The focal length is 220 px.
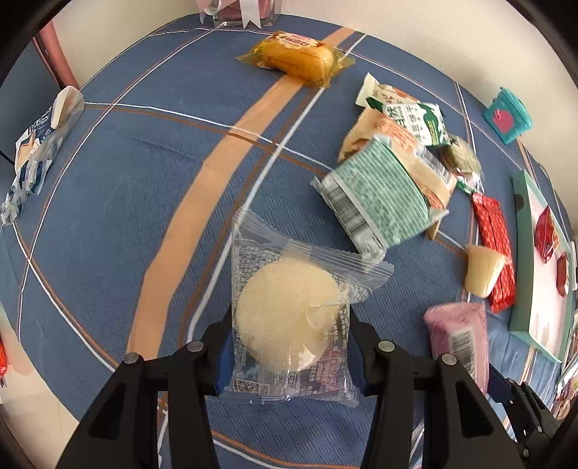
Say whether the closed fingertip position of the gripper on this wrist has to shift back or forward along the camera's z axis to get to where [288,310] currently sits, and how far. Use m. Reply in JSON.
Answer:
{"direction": "back", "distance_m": 0.038}

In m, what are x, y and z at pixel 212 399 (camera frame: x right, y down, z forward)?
(-0.049, 0.098, 0.113)

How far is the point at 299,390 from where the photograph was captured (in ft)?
0.297

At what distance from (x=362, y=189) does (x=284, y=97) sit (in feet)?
0.426

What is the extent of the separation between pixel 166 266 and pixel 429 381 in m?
0.157

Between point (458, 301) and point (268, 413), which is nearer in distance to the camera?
point (268, 413)

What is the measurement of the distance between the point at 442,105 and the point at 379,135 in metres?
0.221

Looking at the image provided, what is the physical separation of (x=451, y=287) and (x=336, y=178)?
129mm

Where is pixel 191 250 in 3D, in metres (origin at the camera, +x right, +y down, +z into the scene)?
(-0.063, 0.002, 0.136)

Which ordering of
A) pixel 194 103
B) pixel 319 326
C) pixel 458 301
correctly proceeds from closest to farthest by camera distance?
pixel 319 326
pixel 458 301
pixel 194 103

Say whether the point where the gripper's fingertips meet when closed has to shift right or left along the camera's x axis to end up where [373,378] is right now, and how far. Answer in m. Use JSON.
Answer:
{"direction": "right", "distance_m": 0.031}

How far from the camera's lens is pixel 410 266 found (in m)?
0.145

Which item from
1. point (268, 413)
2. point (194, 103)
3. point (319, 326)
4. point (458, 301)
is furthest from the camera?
point (194, 103)

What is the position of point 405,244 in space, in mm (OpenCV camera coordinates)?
(87, -3, 149)

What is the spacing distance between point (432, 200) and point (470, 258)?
0.065 meters

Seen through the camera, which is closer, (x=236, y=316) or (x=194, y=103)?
(x=236, y=316)

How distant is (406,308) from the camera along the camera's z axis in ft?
0.449

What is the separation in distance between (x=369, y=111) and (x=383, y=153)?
0.068m

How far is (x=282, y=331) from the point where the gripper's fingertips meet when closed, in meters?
0.039

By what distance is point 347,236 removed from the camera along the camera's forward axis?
5.73 inches

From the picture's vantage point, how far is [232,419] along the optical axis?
4.31 inches

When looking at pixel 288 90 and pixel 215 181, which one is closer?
pixel 215 181

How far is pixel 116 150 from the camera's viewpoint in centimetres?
15.2

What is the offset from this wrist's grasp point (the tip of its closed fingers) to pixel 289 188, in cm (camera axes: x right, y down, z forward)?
(0.1, -7.6, 2.1)

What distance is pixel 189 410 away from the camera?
46mm

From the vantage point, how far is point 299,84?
0.184 metres

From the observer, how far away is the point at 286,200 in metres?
0.149
